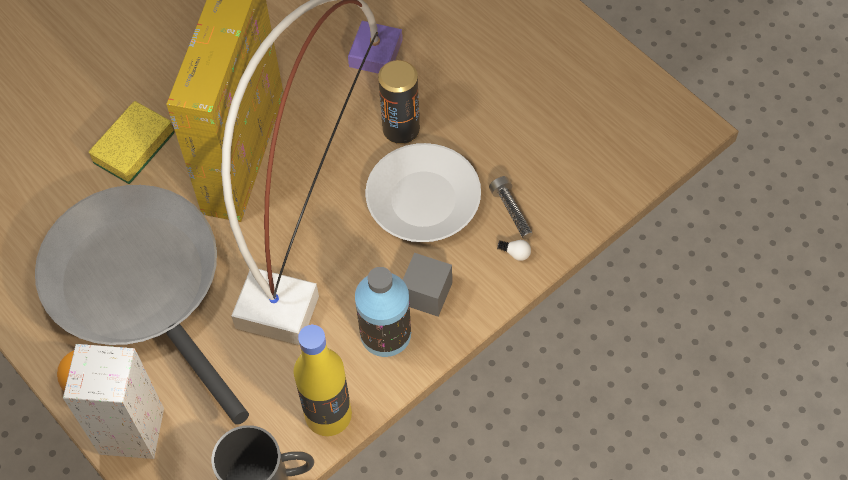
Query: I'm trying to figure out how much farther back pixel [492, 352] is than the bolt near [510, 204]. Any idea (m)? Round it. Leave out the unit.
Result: 0.8
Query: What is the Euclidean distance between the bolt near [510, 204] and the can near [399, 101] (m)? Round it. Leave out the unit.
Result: 0.2
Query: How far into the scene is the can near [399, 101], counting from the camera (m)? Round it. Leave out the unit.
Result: 1.8
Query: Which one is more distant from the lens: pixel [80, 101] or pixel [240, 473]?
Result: pixel [80, 101]
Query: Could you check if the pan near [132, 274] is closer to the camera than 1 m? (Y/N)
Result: N.
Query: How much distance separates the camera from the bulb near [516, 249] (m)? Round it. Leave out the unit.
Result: 1.8
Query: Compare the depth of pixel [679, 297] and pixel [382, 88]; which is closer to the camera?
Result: pixel [382, 88]
